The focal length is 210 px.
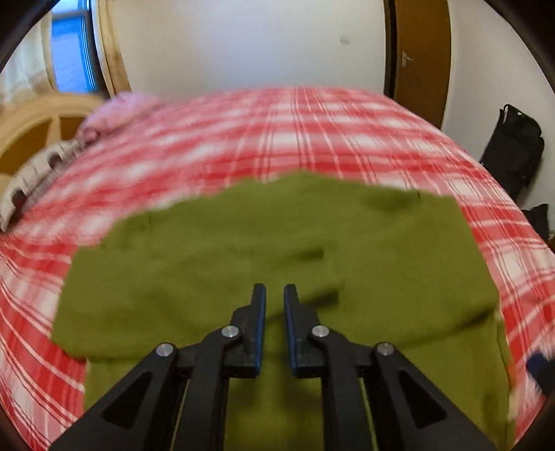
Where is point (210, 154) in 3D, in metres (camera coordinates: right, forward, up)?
(-0.125, 0.399, 0.169)

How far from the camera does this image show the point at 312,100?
0.745 meters

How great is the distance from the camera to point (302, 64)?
4.933 ft

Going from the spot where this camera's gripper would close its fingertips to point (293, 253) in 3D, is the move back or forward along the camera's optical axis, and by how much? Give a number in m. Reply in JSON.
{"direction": "forward", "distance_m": 0.079}

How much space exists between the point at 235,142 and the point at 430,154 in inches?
18.83

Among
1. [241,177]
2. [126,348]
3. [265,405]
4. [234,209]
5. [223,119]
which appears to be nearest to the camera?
[265,405]

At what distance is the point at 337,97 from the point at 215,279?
1.008 m

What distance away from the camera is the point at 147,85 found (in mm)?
1031

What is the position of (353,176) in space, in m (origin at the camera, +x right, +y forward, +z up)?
(0.132, 0.314, 0.097)

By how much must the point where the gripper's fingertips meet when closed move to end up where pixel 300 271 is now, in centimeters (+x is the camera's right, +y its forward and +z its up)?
(2.8, 6.3, 0.3)

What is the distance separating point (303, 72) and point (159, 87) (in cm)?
131.0

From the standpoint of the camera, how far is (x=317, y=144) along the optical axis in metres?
0.398

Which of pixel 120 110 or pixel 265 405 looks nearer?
pixel 265 405

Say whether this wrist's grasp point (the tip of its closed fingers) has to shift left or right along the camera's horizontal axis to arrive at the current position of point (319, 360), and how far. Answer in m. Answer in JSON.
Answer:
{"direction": "right", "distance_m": 0.020}

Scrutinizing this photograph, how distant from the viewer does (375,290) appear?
17.9 cm

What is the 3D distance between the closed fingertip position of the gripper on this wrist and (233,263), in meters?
0.086

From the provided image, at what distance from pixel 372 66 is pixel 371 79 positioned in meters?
0.148

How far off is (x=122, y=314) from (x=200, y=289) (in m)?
0.091

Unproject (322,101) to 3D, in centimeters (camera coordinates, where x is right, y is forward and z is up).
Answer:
(20.9, 72.6, 55.2)

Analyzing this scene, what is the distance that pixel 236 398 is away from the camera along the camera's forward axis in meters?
0.125

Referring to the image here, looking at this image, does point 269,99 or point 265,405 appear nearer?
point 265,405

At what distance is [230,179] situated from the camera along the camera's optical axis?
12.60 inches

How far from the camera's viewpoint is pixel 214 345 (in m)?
0.080

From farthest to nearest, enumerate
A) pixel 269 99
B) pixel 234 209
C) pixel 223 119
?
pixel 269 99, pixel 223 119, pixel 234 209

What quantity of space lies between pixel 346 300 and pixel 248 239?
0.118 meters

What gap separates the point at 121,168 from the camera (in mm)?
419

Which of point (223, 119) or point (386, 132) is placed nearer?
point (386, 132)
